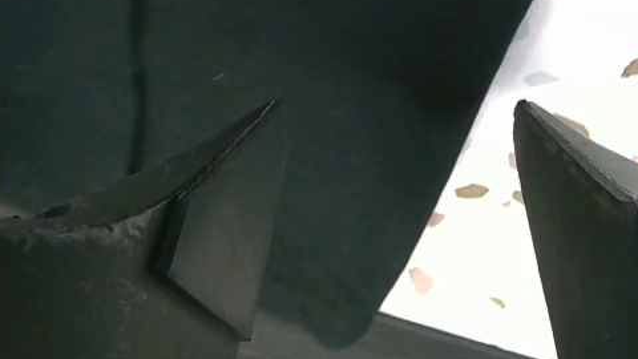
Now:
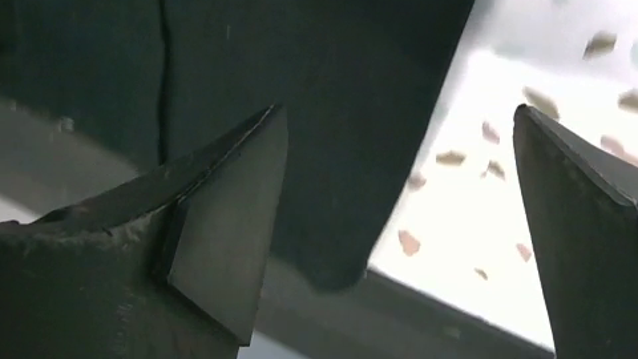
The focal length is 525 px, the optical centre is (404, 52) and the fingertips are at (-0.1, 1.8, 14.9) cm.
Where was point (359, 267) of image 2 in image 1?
[370, 315]
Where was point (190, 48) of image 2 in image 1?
[170, 98]
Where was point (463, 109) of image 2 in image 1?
[487, 139]
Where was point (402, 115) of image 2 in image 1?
[424, 151]
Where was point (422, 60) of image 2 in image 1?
[450, 91]
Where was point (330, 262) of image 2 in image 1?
[340, 316]
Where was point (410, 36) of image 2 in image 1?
[439, 68]
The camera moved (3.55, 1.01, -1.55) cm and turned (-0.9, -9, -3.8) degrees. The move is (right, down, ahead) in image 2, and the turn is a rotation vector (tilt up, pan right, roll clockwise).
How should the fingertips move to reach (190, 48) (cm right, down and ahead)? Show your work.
Match in image 1: (170, 98)
Lens distortion: small
With the camera's turn undone = (170, 98) rotated by (0.9, 9, 3.8) degrees = (261, 75)
Shift in x = 261 - 190 = 71 px
Pixels from centre = 261 - 404 = -143 px
Depth = (focal length * move right - pixels from centre * move ahead) / shift = (525 * 3.55 - (-143) * (-1.55)) / 71 = (1863.75 - 221.65) / 71 = 1642.1 / 71 = 23.1 cm
Right of the camera = (x - centre x) * depth / focal length = (190 - 404) * 23.1 / 525 = -9.4 cm
Down from the camera = (y - centre y) * depth / focal length = (48 - 52) * 23.1 / 525 = -0.2 cm
From the fingertips = (right, down, depth) - fingertips = (-9.4, -0.2, 23.1) - (-0.1, 1.8, 14.9) = (-9.3, -2.0, 8.2) cm
Would the fingertips close on that exact spot? no
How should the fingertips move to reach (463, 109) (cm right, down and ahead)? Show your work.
Match in image 1: (487, 139)
Lens distortion: small
With the camera's turn undone = (487, 139) rotated by (0.9, 9, 3.8) degrees = (568, 142)
Shift in x = 568 - 463 = 105 px
Pixels from centre = 568 - 404 = 164 px
Depth = (focal length * move right - pixels from centre * move ahead) / shift = (525 * 3.55 - 164 * (-1.55)) / 105 = (1863.75 - (-254.2)) / 105 = 2117.95 / 105 = 20.2 cm
Right of the camera = (x - centre x) * depth / focal length = (463 - 404) * 20.2 / 525 = 2.3 cm
Down from the camera = (y - centre y) * depth / focal length = (109 - 52) * 20.2 / 525 = 2.2 cm
From the fingertips = (right, down, depth) - fingertips = (2.3, 2.2, 20.2) - (-0.1, 1.8, 14.9) = (2.4, 0.4, 5.3) cm
Would the fingertips close on that exact spot? no
